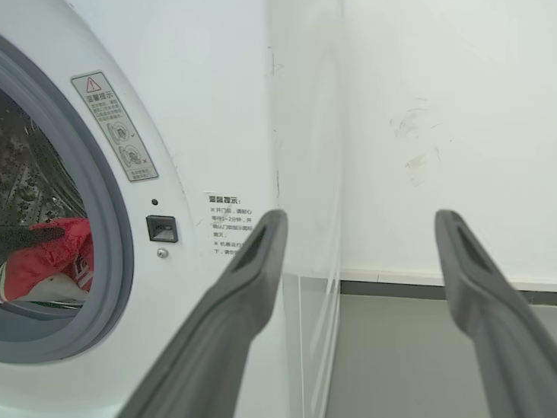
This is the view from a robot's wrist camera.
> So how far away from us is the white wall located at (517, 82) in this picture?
70.9cm
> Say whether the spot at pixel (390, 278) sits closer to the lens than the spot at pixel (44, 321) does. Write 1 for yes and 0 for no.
0
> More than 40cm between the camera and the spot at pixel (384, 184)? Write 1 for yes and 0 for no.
1
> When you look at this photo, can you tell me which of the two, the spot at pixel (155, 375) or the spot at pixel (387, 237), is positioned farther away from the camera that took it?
The spot at pixel (387, 237)
